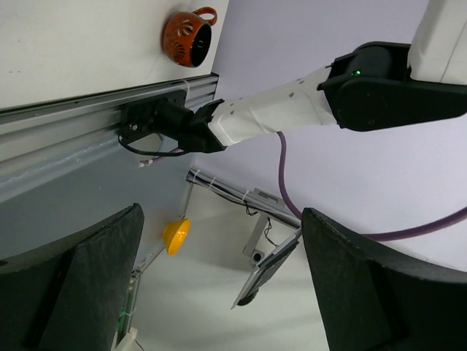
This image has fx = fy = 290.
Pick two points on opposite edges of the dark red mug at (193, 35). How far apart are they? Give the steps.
Real span ≈ 8.5 cm
Edge pixels: (162, 28), (210, 40)
Apparent span = √((210 − 162)² + (40 − 28)²) = 49 px
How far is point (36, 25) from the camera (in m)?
0.266
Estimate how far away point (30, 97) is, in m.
0.290
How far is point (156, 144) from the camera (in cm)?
59.0
